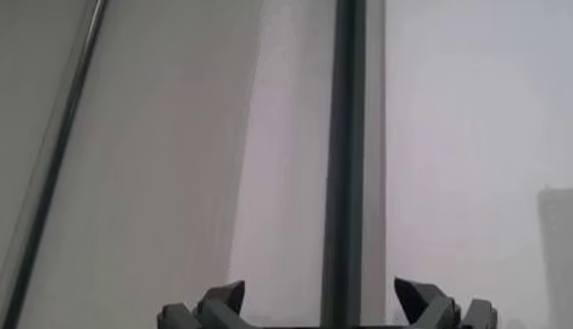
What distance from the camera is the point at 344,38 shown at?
1.25 meters

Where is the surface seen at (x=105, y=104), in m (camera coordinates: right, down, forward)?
(-0.691, -0.228, 1.580)

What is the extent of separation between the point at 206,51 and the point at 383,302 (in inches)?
40.94

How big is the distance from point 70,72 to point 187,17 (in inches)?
22.40

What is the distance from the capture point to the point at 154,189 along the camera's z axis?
4.338ft

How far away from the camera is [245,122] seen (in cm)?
128.1

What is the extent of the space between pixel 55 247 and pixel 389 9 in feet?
4.50

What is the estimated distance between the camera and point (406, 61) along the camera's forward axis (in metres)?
1.20

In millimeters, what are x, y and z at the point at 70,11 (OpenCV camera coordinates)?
(-986, -694, 1919)

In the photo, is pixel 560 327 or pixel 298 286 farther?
pixel 298 286

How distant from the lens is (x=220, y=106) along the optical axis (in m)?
1.34

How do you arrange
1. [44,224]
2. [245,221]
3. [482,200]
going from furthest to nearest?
[44,224]
[245,221]
[482,200]

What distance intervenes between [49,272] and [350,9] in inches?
51.75

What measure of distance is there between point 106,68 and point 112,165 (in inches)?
17.97

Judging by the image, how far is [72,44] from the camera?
180.7 centimetres

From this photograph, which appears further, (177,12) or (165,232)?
(177,12)

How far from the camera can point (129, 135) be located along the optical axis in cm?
146.1

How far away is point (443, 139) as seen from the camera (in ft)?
3.48

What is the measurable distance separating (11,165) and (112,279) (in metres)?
0.79

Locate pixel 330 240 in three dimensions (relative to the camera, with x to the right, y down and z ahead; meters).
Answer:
(0.117, 0.200, 1.040)

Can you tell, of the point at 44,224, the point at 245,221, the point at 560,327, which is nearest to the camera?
the point at 560,327

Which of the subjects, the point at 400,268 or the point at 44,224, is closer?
the point at 400,268

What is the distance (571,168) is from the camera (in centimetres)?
90.0
